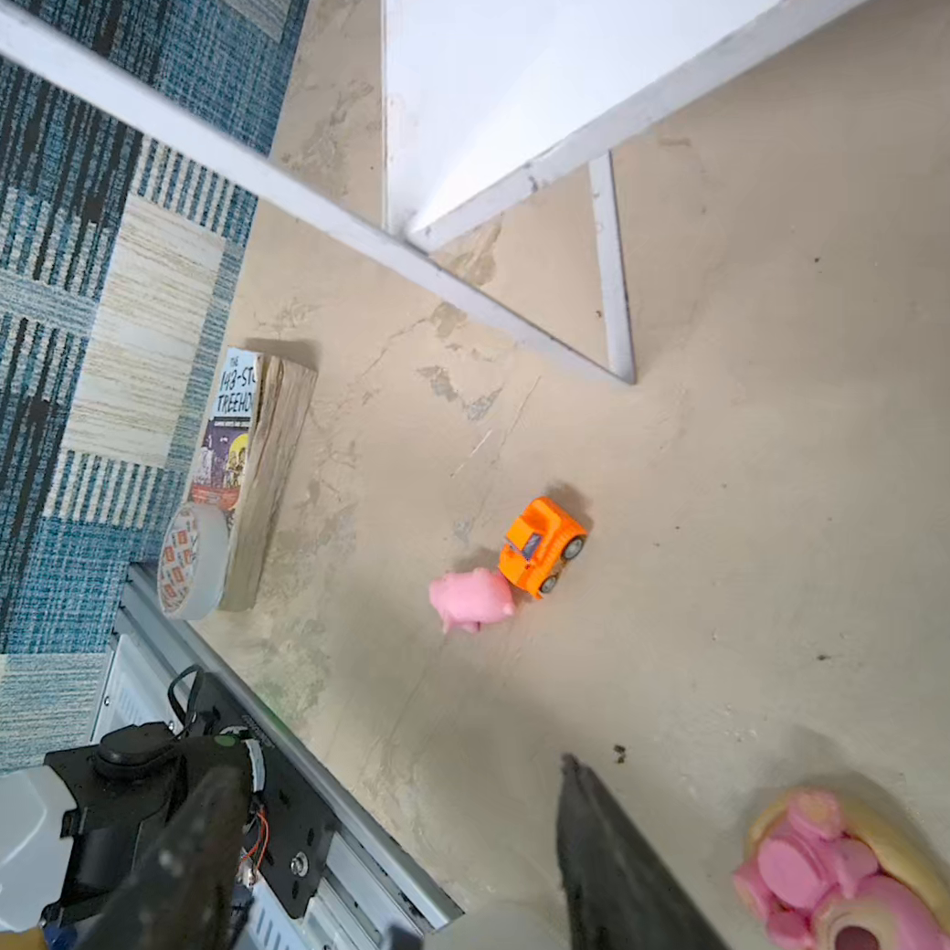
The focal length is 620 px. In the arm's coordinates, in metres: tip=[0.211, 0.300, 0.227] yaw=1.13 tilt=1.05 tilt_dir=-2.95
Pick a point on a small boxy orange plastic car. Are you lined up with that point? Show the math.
Small boxy orange plastic car: at (541, 547)
Spot straight below the gripper: (795, 721)
Gap right in the image ≈ -0.090 m
Gap up in the image ≈ 0.071 m
Image right, in the arm's axes = (cos(yaw), sin(yaw)) = (cos(1.13), sin(1.13)) = (0.427, 0.904)
Image up, in the arm's axes = (-sin(yaw), cos(yaw)) = (-0.904, 0.427)
Move = gap right × image right + gap up × image up = -0.090 × (0.427, 0.904) + 0.071 × (-0.904, 0.427) = (-0.103, -0.051) m
Target = tip + move = (0.211, 0.300) + (-0.103, -0.051) = (0.108, 0.249) m
Distance to move = √((-0.103)² + (-0.051)²) = 0.115 m
Lined up (within 0.02 m)? 0.115 ≥ 0.02, so no
